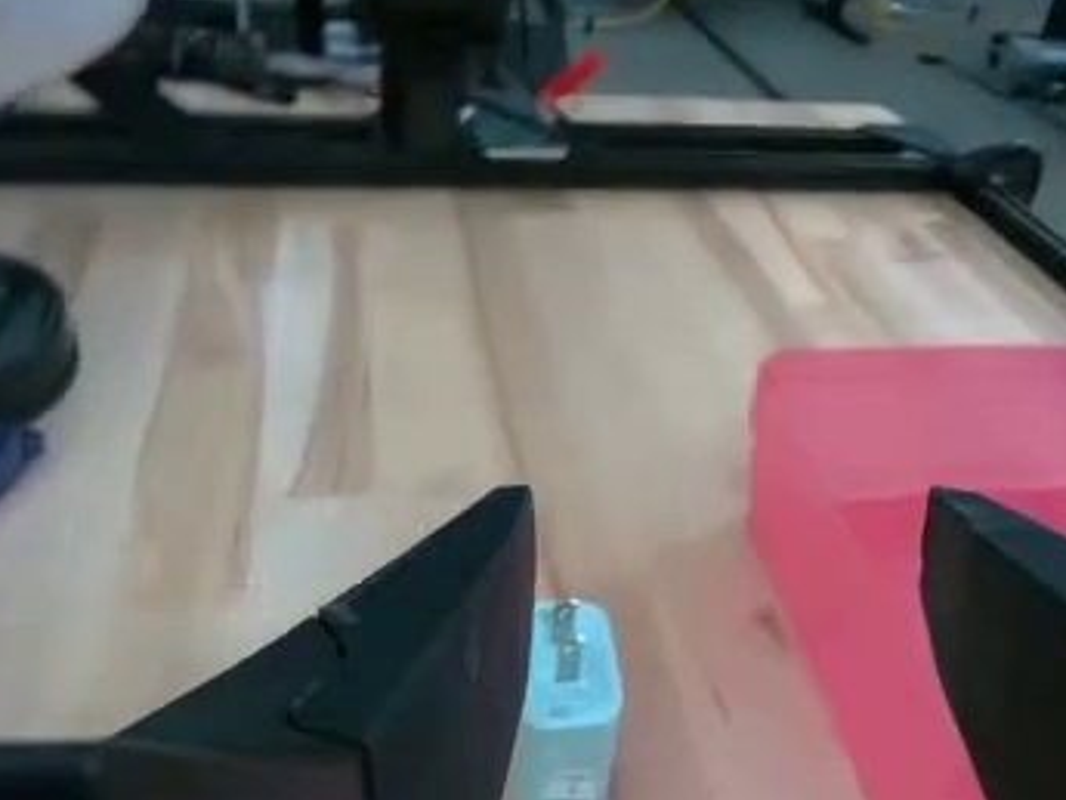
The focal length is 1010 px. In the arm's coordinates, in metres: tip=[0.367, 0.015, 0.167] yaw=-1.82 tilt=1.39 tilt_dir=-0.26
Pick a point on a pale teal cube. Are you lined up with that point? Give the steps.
Pale teal cube: pixel (570, 715)
Where the gripper would land if lowered vertically: below the image
Error right in the image ~ -0.022 m
Error up in the image ~ 0.089 m
Image right, in the arm's axes = (cos(yaw), sin(yaw)) = (cos(-1.82), sin(-1.82)) = (-0.247, -0.969)
Image up, in the arm's axes = (-sin(yaw), cos(yaw)) = (0.969, -0.247)
Move = error right * image right + error up * image up = -0.022 * (-0.247, -0.969) + 0.089 * (0.969, -0.247) = (0.092, -0.001) m
Goal = tip + move = (0.367, 0.015) + (0.092, -0.001) = (0.459, 0.014) m
Distance to move = sqrt(0.092**2 + (-0.001)**2) = 0.092 m
Lined up (within 0.02 m)? 0.092 >= 0.02, so no
